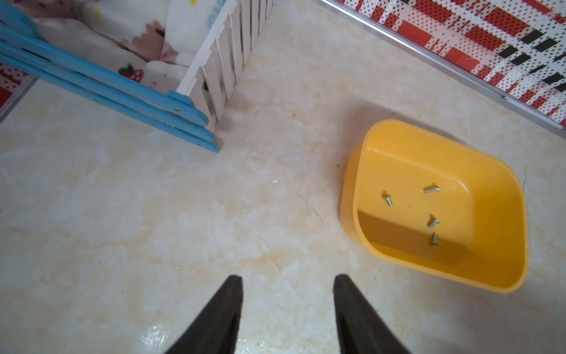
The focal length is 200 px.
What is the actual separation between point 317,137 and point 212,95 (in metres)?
0.157

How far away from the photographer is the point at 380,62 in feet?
1.181

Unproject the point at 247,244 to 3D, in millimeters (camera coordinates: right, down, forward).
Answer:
(-50, 84, 255)

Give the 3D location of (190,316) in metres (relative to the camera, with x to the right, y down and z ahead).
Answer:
(-0.109, 0.153, 0.228)

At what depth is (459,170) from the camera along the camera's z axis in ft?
1.023

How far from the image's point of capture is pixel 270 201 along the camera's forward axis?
27.2 cm

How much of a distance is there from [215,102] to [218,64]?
42mm

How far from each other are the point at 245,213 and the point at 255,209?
0.045ft

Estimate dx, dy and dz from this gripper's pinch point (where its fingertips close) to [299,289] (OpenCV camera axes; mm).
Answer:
(17, 89, 161)

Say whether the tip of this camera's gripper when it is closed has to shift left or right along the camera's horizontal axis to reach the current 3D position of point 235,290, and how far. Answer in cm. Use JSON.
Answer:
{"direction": "left", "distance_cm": 2.2}

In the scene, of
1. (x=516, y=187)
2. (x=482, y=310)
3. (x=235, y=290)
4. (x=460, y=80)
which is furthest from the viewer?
(x=460, y=80)

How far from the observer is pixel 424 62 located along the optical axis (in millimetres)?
383

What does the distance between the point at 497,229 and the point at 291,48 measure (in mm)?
405

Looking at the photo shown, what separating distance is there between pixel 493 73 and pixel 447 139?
0.316m

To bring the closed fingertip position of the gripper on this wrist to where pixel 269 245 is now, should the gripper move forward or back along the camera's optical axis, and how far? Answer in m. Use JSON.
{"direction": "forward", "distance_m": 0.165}

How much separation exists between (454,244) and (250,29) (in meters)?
0.428

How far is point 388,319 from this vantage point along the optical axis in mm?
269

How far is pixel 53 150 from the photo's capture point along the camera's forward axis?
23.7 cm

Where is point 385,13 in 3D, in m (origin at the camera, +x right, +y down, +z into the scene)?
(0.201, -0.304, 0.399)

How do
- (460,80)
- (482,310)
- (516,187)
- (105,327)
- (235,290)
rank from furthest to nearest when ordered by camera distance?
(460,80)
(482,310)
(516,187)
(105,327)
(235,290)

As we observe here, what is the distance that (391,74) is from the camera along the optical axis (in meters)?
0.359

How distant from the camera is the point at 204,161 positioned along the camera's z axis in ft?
0.875

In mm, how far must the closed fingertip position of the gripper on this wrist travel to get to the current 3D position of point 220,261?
178

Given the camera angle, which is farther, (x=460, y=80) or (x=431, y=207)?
(x=460, y=80)

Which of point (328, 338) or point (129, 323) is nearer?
point (129, 323)

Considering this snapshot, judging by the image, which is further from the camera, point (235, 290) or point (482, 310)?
point (482, 310)

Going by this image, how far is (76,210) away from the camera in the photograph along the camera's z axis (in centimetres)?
22.9
